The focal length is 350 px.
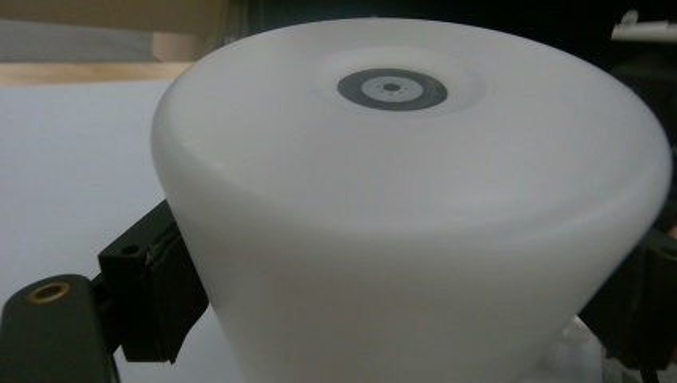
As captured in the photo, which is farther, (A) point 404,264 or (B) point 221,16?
(B) point 221,16

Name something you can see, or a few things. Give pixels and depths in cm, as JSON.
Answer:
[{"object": "cup", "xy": [415, 216], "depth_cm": 4.5}]

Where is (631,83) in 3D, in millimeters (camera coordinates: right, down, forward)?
(126, -46, 148)

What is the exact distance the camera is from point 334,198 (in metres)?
0.047

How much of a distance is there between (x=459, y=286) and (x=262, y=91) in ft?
0.157

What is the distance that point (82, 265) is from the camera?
190 millimetres

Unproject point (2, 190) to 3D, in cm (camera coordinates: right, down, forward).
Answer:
(-20.6, -0.1, 21.2)

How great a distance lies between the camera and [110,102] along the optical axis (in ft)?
1.082

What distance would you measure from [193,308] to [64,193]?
20.7cm

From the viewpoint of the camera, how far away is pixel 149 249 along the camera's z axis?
68 mm

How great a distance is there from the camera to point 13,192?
0.213 meters

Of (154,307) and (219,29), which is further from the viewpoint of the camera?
(219,29)

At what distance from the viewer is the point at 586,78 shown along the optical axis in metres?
0.068

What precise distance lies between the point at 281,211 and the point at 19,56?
1.752 meters

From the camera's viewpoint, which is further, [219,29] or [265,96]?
[219,29]

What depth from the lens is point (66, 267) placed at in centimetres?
18.7

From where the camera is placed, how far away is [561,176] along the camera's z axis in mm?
50
